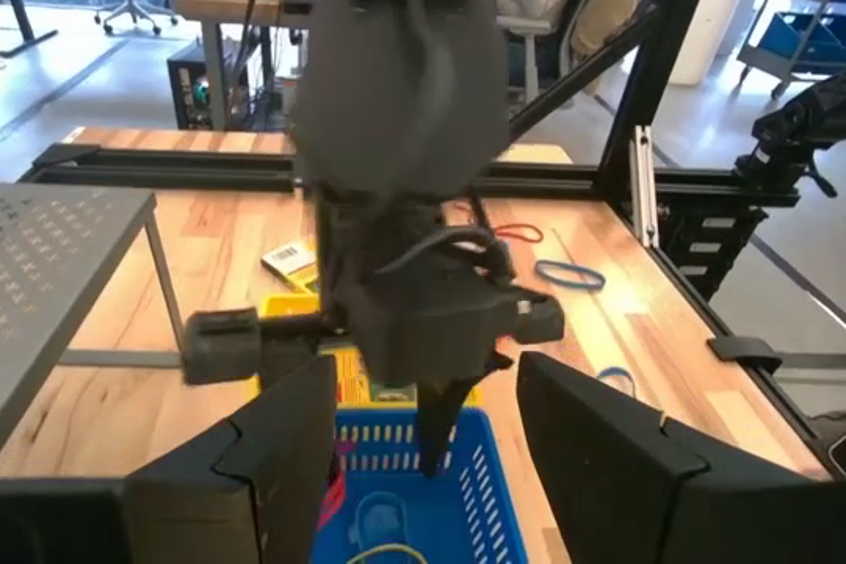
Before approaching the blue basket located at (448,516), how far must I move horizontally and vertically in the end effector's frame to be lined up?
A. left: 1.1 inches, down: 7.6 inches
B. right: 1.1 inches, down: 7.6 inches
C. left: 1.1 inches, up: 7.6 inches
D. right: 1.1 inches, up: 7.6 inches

B.

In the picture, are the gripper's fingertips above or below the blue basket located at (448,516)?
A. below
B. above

B.

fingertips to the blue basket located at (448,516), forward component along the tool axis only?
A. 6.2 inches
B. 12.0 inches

A.

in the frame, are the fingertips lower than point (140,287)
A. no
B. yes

B.

